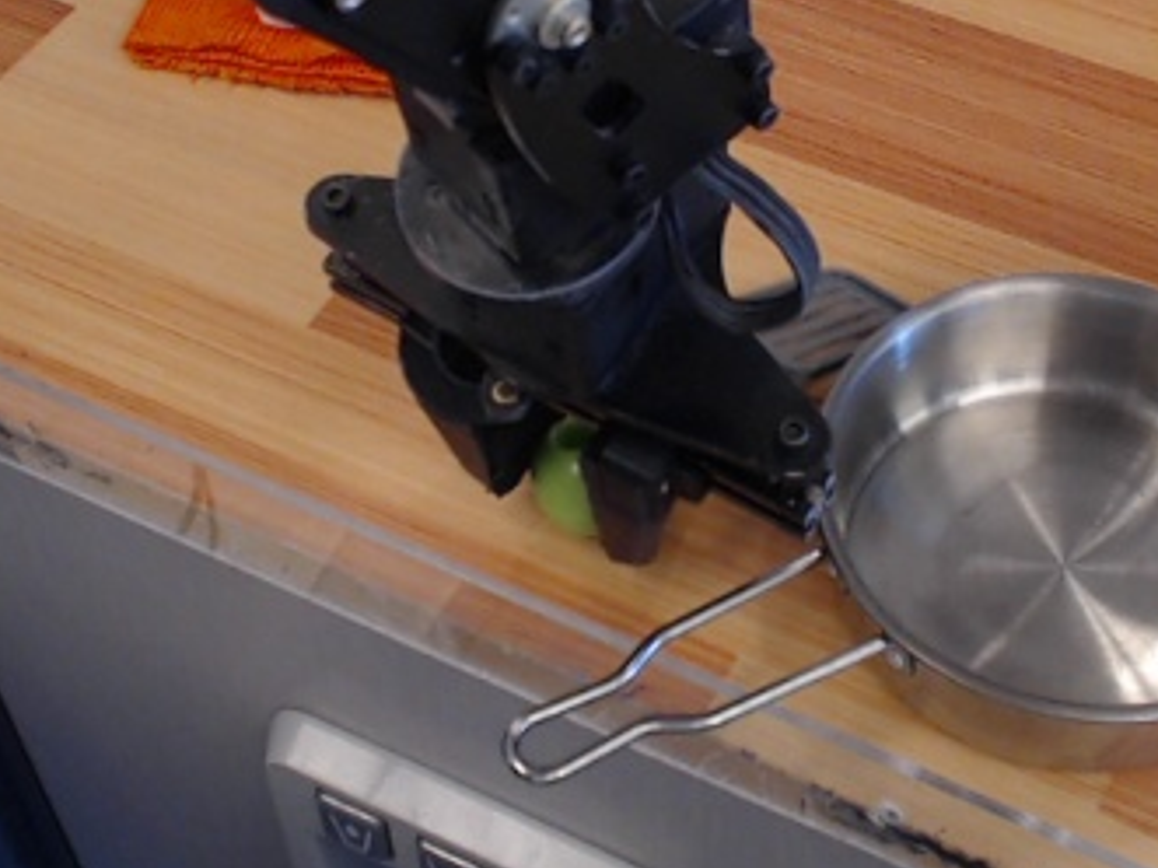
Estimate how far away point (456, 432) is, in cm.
39.0
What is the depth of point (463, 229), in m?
0.314
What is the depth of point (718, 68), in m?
0.290
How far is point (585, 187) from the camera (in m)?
0.285
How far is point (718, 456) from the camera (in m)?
0.346
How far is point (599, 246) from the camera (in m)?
0.312
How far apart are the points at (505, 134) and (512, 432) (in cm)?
13.4
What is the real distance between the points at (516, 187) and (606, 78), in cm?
2.8
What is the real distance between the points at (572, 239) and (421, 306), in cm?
5.9
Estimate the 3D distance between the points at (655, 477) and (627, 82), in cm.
9.2
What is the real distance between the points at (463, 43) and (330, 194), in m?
0.131
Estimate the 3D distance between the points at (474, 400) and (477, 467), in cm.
2.9
